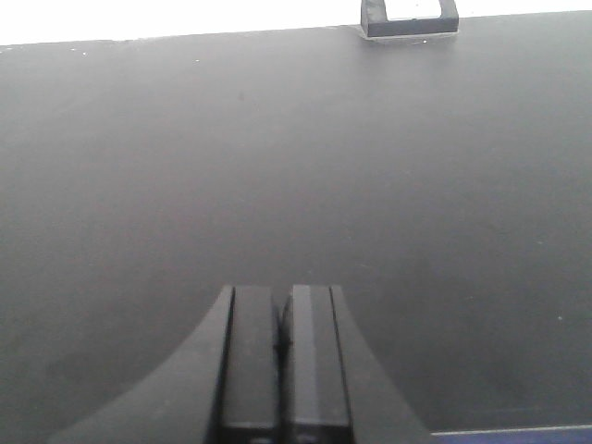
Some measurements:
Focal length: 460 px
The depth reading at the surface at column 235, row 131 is 51 cm.
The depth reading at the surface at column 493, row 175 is 40 cm.
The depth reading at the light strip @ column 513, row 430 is 24 cm.
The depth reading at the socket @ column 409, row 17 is 80 cm.
